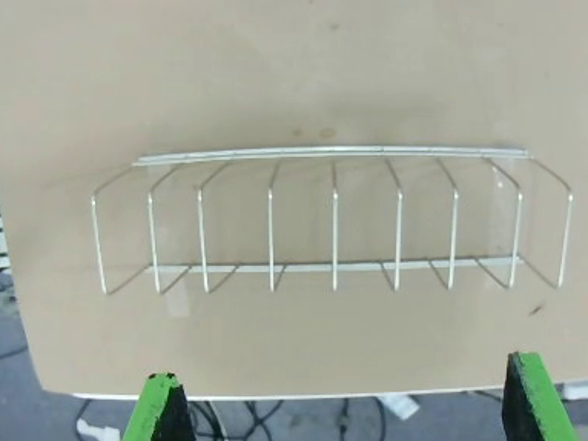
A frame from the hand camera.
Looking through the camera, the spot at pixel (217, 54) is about 402 millimeters away.
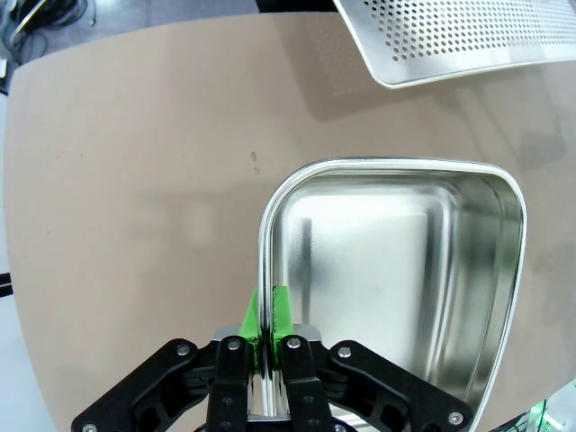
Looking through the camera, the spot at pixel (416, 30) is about 234 millimeters away.
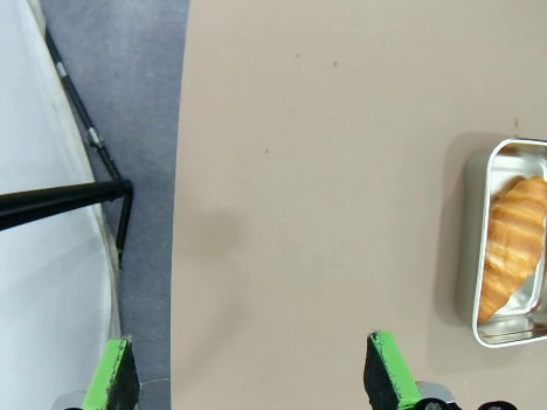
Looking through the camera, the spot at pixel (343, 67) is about 352 millimeters away.
